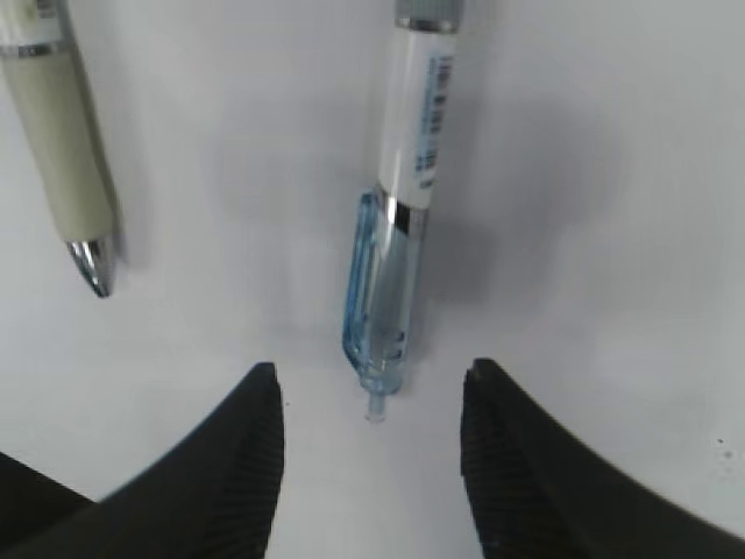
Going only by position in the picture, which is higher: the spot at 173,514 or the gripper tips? In the picture, the gripper tips appear higher than the spot at 173,514.
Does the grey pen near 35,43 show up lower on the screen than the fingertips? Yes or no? No.
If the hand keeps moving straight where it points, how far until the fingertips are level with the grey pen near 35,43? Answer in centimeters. 1.5 centimeters more.
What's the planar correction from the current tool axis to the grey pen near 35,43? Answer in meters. Move the gripper 0.061 meters to the left and 0.065 meters up.
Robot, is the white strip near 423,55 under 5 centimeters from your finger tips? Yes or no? No.
